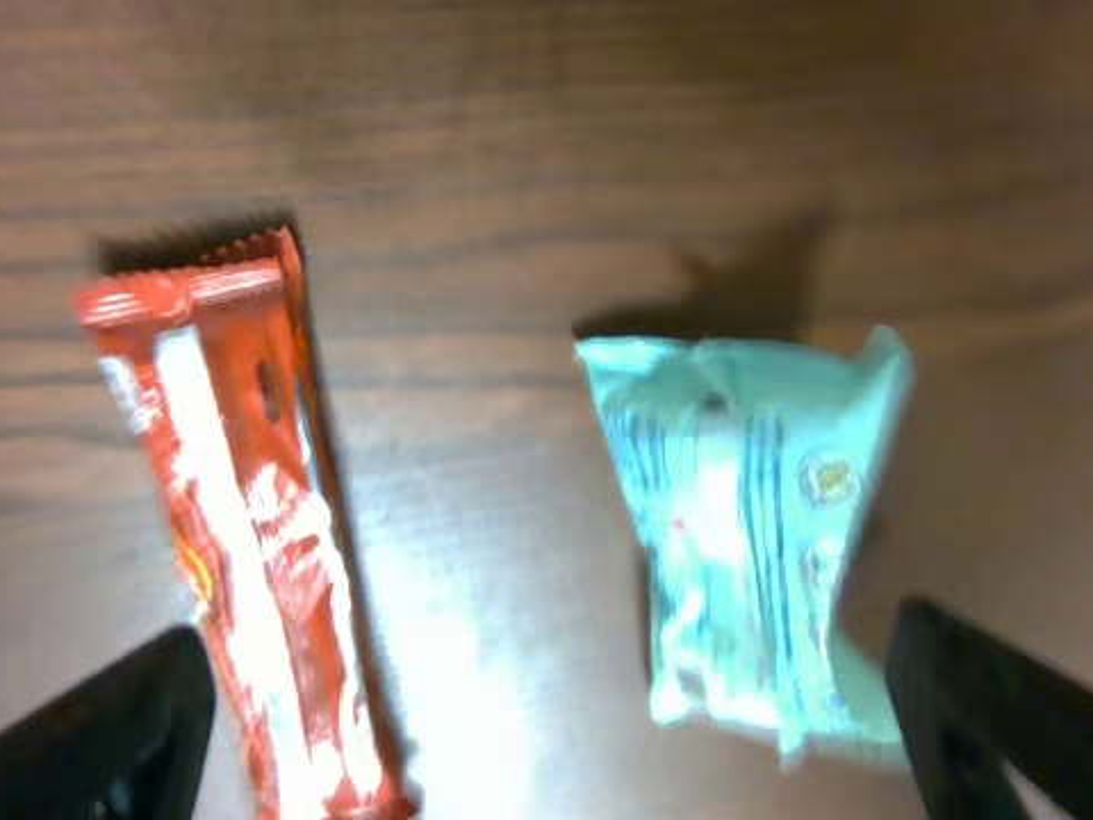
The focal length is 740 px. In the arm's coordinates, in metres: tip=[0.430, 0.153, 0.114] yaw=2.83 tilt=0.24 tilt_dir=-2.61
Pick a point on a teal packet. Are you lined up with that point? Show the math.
Teal packet: at (745, 422)
Going straight down, the gripper lands at: (462, 423)
Gap right in the picture ≈ 0.062 m
Gap up in the picture ≈ 0.013 m
Picture right, in the arm's axes = (cos(yaw), sin(yaw)) = (cos(2.83), sin(2.83)) = (-0.952, 0.307)
Picture up, in the arm's axes = (-sin(yaw), cos(yaw)) = (-0.307, -0.952)
Move = gap right · picture right + gap up · picture up = 0.062 · (-0.952, 0.307) + 0.013 · (-0.307, -0.952) = (-0.063, 0.007) m
Goal = tip + move = (0.430, 0.153) + (-0.063, 0.007) = (0.367, 0.160) m
Distance to move = √((-0.063)² + 0.007²) = 0.063 m
Lined up (within 0.02 m)? 0.063 ≥ 0.02, so no
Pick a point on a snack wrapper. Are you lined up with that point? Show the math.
Snack wrapper: at (199, 331)
Going straight down, the gripper lands at: (462, 423)
Gap right in the picture ≈ -0.066 m
Gap up in the picture ≈ 0.030 m
Picture right, in the arm's axes = (cos(yaw), sin(yaw)) = (cos(2.83), sin(2.83)) = (-0.952, 0.307)
Picture up, in the arm's axes = (-sin(yaw), cos(yaw)) = (-0.307, -0.952)
Move = gap right · picture right + gap up · picture up = -0.066 · (-0.952, 0.307) + 0.030 · (-0.307, -0.952) = (0.054, -0.049) m
Goal = tip + move = (0.430, 0.153) + (0.054, -0.049) = (0.484, 0.104) m
Distance to move = √(0.054² + (-0.049)²) = 0.073 m
Lined up (within 0.02 m)? 0.073 ≥ 0.02, so no
